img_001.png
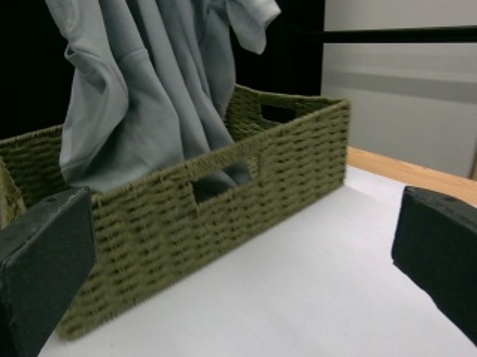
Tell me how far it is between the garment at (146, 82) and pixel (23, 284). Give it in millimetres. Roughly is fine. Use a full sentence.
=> distance from the garment at (146, 82) to pixel (23, 284) is roughly 242 mm
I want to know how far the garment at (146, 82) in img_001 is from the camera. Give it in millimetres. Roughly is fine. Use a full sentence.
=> The depth of the garment at (146, 82) in img_001 is 277 mm.
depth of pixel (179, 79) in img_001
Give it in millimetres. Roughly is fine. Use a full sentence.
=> The distance from the camera to pixel (179, 79) in img_001 is 306 mm.
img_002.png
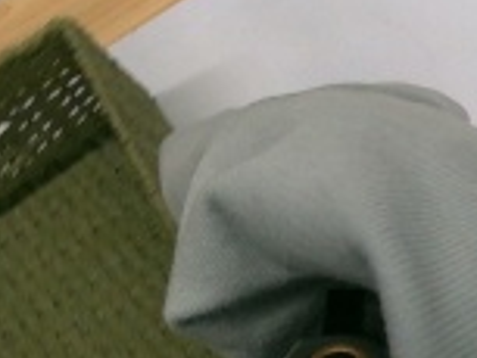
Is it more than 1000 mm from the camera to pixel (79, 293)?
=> no
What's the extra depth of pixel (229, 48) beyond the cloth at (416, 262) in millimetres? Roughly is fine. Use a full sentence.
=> The additional distance from the camera to pixel (229, 48), beyond the cloth at (416, 262), is 407 mm.
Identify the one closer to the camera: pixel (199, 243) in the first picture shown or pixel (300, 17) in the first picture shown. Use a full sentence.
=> Pixel (199, 243) in the first picture shown and pixel (300, 17) in the first picture shown differ in depth, and the closer of them is pixel (199, 243) in the first picture shown.
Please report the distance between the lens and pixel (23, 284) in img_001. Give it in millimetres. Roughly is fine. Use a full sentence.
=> Pixel (23, 284) in img_001 sits 62 mm from the camera.
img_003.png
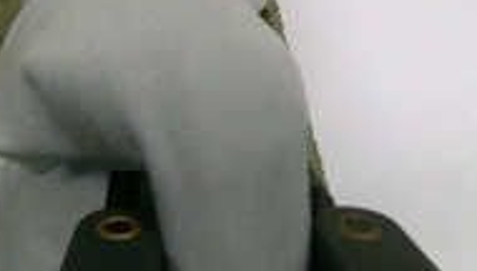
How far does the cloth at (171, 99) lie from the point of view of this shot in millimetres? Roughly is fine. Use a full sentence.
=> Relative to the camera, the cloth at (171, 99) sits at a depth of 77 mm.
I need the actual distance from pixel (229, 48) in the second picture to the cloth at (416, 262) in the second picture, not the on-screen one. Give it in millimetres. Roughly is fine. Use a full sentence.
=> The cloth at (416, 262) in the second picture lies at a distance from pixel (229, 48) in the second picture of about 420 mm.
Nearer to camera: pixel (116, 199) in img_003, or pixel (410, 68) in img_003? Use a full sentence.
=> Looking at pixel (116, 199) in img_003 and pixel (410, 68) in img_003, what sits nearer the lens is pixel (116, 199) in img_003.
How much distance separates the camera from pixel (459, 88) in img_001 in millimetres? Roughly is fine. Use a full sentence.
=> Pixel (459, 88) in img_001 lies at roughly 1293 mm from the camera.
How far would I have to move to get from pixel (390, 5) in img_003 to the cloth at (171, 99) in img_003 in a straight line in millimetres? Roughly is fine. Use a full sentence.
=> The straight-line distance between pixel (390, 5) in img_003 and the cloth at (171, 99) in img_003 is 331 mm.
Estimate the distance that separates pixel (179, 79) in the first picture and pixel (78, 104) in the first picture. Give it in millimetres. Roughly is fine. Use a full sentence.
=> In the real scene, pixel (179, 79) in the first picture and pixel (78, 104) in the first picture are separated by 95 mm, point to point.
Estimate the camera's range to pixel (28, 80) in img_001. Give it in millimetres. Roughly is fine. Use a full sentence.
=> Pixel (28, 80) in img_001 appears at a camera distance of 663 mm.
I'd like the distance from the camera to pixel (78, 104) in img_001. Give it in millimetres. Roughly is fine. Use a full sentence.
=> The photo places pixel (78, 104) in img_001 at a depth of 269 mm.
